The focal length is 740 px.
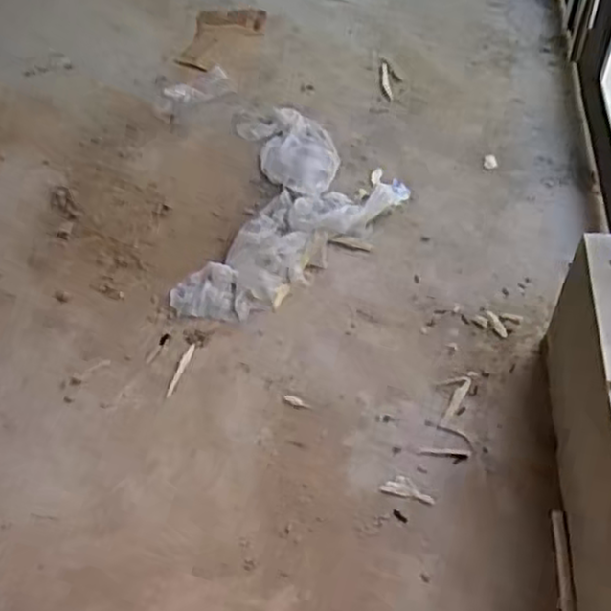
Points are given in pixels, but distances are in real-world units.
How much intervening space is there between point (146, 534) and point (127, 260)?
722 mm

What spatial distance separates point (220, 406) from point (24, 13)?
1559 millimetres

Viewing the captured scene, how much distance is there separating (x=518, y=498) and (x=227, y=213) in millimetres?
1068

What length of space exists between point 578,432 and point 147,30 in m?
1.81

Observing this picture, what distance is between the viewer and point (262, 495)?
1.58 metres

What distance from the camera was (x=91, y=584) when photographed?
1.48 meters

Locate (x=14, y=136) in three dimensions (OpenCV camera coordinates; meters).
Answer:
(-0.832, -0.483, 2.185)

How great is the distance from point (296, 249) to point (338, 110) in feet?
1.95

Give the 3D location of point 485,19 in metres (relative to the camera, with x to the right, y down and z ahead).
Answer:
(0.588, -0.932, 2.435)

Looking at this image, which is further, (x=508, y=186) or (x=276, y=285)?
(x=508, y=186)

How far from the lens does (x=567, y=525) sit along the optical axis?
1458 mm

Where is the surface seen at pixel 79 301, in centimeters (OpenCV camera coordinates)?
(-57.2, -0.9, 190.5)

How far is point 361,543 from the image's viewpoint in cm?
151.0

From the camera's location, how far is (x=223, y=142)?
2190mm

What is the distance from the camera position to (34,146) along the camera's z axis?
7.076 ft

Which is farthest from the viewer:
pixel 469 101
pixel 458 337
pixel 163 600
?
pixel 469 101

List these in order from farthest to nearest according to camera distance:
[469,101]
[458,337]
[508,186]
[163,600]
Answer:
[469,101]
[508,186]
[458,337]
[163,600]

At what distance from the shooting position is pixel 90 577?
149.1cm

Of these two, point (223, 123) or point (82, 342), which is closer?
point (82, 342)

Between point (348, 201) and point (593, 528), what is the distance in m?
1.02

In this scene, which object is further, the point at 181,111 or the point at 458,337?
the point at 181,111

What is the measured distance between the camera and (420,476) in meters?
1.59

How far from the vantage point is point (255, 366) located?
1.76 meters
